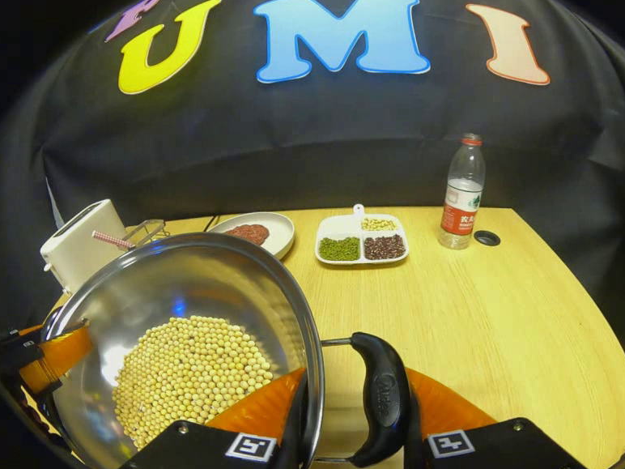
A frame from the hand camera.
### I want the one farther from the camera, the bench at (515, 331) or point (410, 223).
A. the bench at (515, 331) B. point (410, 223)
B

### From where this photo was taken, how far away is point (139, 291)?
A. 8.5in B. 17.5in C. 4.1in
A

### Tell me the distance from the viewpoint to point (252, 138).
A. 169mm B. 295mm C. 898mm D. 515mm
D

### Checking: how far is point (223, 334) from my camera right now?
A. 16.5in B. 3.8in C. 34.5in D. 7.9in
D

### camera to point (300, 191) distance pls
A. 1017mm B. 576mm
B

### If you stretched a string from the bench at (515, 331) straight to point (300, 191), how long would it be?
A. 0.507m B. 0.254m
A

